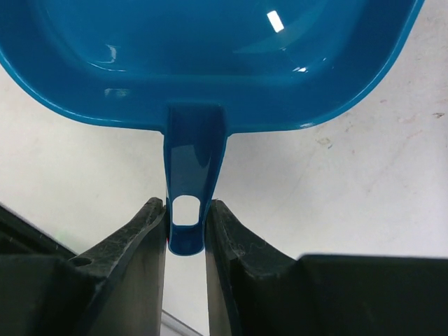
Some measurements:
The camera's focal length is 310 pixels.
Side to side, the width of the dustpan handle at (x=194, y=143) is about 2 centimetres.
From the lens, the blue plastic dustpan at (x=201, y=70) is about 11 centimetres away.
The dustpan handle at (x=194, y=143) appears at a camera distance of 11 centimetres.
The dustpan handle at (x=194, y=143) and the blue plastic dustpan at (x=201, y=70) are 3 centimetres apart.
